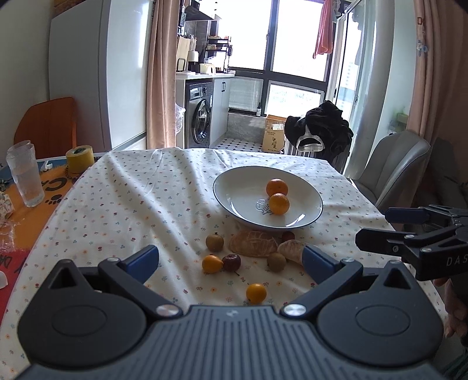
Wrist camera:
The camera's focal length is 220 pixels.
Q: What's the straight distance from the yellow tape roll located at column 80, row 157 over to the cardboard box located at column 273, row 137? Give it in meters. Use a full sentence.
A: From the yellow tape roll located at column 80, row 157 to the cardboard box located at column 273, row 137 it is 2.351 metres.
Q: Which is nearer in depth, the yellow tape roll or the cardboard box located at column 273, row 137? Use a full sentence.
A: Of the cardboard box located at column 273, row 137 and the yellow tape roll, the one nearer the lens is the yellow tape roll.
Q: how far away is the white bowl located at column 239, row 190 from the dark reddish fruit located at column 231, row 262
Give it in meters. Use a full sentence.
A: As the crow flies, the dark reddish fruit located at column 231, row 262 to the white bowl located at column 239, row 190 is 0.190 metres.
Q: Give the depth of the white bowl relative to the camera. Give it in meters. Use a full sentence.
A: In this image, the depth of the white bowl is roughly 0.442 metres.
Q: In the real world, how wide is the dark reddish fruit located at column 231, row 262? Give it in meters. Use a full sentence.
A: In reality, the dark reddish fruit located at column 231, row 262 is 0.024 metres wide.
